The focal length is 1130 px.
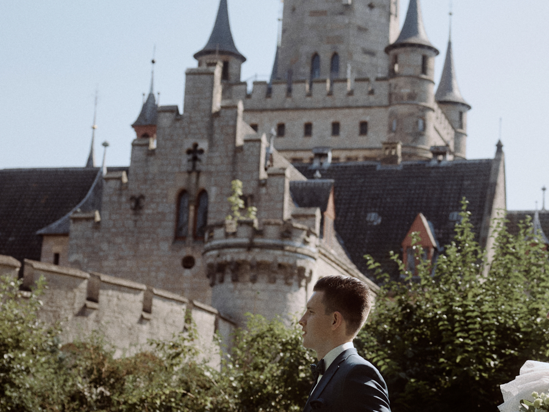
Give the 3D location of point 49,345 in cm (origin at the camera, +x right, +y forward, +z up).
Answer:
(-298, 1524, -184)

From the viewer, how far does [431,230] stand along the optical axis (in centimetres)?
3647

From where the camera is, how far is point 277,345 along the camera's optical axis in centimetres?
1438

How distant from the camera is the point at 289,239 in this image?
26.4 metres

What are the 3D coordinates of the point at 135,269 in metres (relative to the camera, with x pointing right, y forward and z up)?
(-3.88, 32.10, -1.78)

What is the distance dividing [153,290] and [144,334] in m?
0.93

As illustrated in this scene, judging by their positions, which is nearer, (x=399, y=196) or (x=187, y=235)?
(x=187, y=235)

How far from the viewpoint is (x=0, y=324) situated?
1463 centimetres

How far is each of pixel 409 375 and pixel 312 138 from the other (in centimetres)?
4806

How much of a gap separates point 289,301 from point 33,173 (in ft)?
51.3

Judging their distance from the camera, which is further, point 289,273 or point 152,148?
point 152,148

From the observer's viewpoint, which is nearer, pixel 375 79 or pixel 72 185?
pixel 72 185

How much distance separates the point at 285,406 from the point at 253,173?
18.9m

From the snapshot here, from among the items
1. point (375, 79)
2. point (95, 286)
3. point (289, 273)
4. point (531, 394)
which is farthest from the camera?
point (375, 79)

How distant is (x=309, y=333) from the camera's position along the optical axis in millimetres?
4571

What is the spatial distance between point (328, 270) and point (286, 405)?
1497 centimetres

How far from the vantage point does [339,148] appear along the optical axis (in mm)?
59356

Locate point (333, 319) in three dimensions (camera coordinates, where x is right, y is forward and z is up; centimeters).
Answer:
(24, 454, -46)

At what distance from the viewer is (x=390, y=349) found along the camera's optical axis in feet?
42.7

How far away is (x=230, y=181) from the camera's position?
3211 centimetres

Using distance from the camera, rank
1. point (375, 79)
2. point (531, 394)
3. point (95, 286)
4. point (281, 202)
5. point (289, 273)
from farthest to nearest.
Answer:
point (375, 79), point (281, 202), point (289, 273), point (95, 286), point (531, 394)

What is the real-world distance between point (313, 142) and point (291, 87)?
3711mm

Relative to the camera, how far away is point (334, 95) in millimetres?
60503
